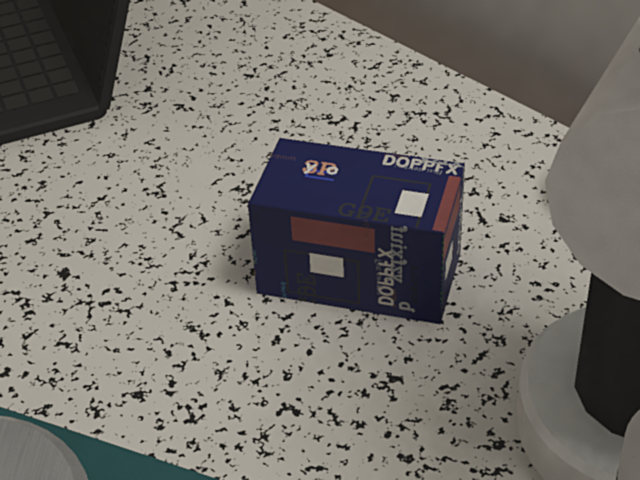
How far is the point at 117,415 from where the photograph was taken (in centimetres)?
70.6

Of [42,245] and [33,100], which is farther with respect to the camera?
[33,100]

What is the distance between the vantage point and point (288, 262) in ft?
2.452

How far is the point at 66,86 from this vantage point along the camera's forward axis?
3.041 feet

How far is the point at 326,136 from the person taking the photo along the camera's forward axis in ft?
2.923

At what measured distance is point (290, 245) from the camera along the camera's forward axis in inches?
29.03

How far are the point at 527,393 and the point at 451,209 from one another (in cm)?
11.7

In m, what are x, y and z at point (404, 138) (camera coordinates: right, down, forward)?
(0.060, -0.072, 0.886)

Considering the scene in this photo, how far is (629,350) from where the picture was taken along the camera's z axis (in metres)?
0.597

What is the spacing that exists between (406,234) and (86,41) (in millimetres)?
347

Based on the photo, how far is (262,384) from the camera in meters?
0.719

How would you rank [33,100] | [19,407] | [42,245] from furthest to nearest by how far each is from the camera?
1. [33,100]
2. [42,245]
3. [19,407]

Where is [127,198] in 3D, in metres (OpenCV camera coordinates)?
(-0.131, -0.028, 0.848)

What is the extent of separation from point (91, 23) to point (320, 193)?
286 millimetres

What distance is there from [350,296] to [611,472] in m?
0.200

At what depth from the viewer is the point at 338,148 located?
2.488 ft

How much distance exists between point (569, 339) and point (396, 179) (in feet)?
0.452

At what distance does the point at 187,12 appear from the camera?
102.2 centimetres

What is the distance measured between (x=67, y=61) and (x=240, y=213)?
0.221 meters

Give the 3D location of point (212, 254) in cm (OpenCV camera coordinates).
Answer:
(-6.9, 0.9, 80.3)

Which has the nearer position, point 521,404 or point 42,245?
point 521,404

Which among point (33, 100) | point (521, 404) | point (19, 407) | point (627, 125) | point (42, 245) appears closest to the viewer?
point (627, 125)

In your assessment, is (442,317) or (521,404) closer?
(521,404)
